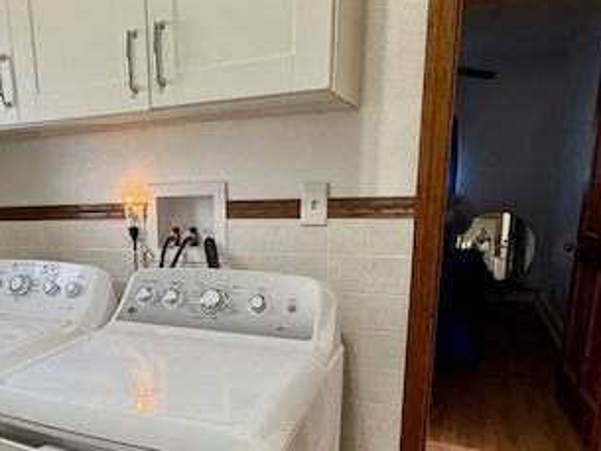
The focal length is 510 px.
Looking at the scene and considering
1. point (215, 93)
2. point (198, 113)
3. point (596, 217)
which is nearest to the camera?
point (215, 93)

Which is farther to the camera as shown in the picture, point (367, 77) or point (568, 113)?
point (568, 113)

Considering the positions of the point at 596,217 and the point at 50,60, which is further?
the point at 596,217

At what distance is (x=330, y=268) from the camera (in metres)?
1.54

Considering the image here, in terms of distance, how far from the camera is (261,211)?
5.21 ft

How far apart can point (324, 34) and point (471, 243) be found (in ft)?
5.37

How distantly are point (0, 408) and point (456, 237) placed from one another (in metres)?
2.08

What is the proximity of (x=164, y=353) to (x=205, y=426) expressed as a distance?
41 centimetres

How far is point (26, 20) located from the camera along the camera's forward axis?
4.71ft

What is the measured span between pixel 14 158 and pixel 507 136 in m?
5.16

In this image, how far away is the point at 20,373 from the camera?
98cm

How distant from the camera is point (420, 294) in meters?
1.46

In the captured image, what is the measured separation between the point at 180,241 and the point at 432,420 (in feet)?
6.41

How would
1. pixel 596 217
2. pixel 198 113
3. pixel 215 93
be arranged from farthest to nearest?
pixel 596 217, pixel 198 113, pixel 215 93

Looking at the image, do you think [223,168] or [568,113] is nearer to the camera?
[223,168]

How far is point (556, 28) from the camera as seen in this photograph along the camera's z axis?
15.0ft

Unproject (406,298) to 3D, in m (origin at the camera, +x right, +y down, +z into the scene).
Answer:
(0.27, 0.22, 1.48)

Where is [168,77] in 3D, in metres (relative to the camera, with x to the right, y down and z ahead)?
(-0.35, -0.36, 1.32)

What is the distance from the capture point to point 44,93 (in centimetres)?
144

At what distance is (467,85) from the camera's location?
6136 mm

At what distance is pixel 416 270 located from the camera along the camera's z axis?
1466 mm

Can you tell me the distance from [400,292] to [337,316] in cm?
18

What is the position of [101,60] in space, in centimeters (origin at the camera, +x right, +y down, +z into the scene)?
(-54, -43, 137)
